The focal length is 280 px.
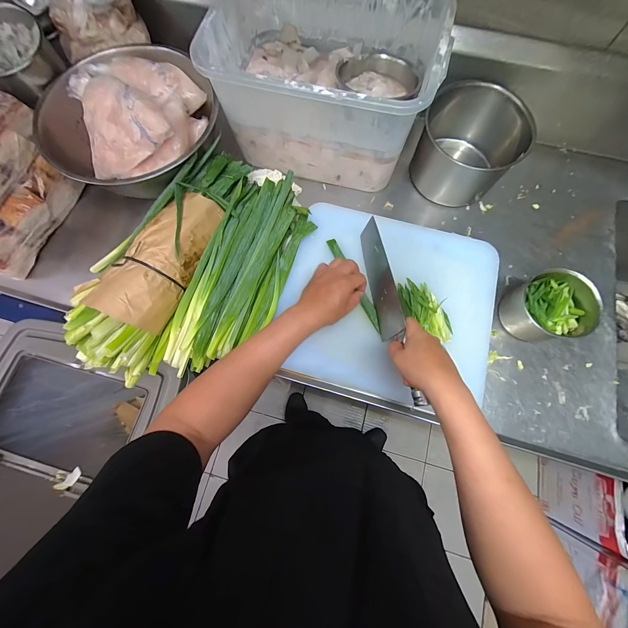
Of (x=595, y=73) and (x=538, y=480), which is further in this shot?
(x=538, y=480)

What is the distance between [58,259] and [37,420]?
504 millimetres

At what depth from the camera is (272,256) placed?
508mm

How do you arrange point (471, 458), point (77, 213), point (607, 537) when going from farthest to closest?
1. point (607, 537)
2. point (77, 213)
3. point (471, 458)

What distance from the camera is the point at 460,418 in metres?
0.325

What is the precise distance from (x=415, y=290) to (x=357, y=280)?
13.4 centimetres

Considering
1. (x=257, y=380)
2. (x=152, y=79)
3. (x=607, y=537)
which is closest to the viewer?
(x=257, y=380)

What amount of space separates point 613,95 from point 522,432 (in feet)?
2.257

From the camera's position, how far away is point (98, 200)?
2.097 ft

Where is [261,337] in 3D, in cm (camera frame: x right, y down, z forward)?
(-7.3, 3.4, 38.6)

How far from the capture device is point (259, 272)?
495 mm

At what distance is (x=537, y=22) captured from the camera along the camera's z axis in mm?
499

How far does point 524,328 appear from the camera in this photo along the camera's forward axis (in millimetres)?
502

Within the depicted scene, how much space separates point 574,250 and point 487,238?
17.5 cm

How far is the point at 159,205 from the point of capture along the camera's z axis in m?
0.493

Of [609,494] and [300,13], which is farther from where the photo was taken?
[609,494]

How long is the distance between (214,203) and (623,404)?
50.20 inches

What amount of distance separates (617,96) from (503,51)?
248 millimetres

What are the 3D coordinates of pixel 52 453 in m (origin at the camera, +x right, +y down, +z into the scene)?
(-0.793, 0.425, 0.836)

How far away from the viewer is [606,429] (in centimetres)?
47.8

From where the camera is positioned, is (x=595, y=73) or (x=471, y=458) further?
(x=595, y=73)

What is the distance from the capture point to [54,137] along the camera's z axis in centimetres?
50.9

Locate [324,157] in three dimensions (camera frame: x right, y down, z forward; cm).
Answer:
(2.1, -31.3, 55.0)
